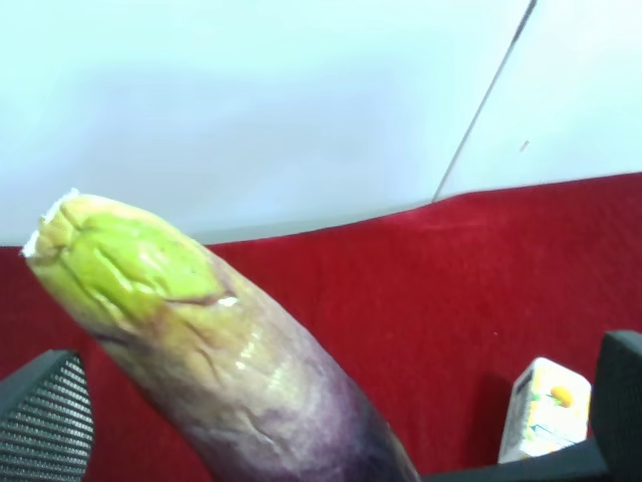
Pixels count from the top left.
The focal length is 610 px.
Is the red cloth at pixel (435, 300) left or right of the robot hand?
right
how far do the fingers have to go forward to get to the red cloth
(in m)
0.325
